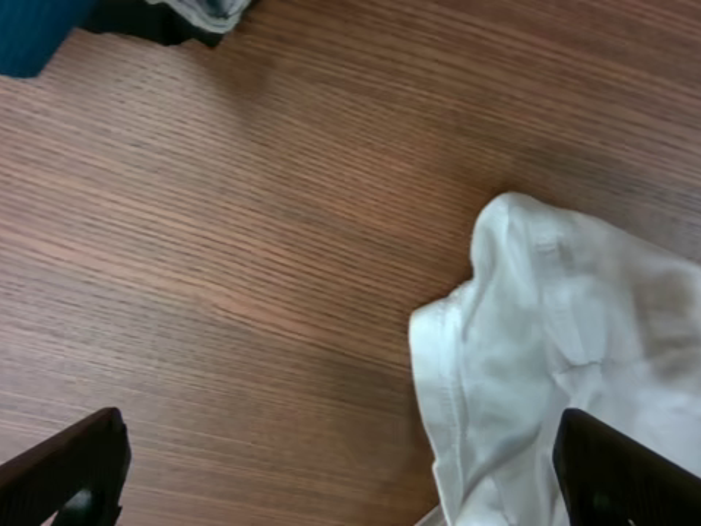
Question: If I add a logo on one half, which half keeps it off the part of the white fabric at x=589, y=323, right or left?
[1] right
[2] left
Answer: [2]

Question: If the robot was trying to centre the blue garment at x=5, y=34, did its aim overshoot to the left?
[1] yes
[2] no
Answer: [2]

